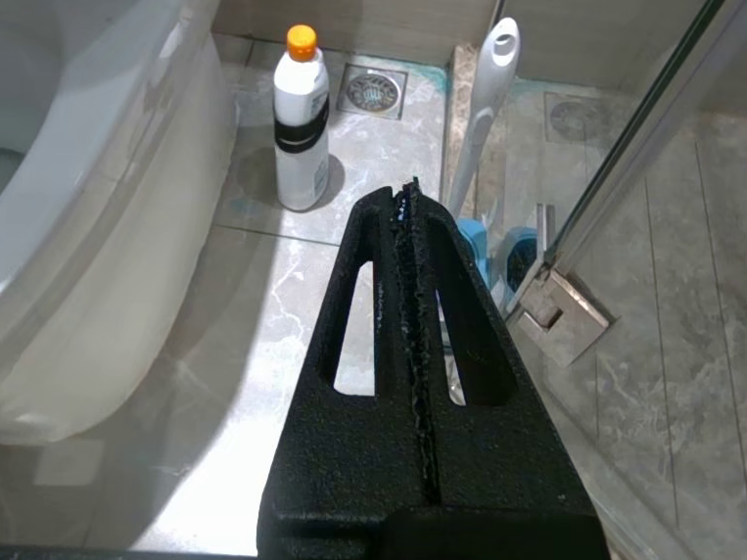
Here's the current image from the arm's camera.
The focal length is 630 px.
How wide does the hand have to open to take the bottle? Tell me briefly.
Around 61 mm, I'd say.
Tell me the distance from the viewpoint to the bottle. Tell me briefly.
Approximately 682 mm.
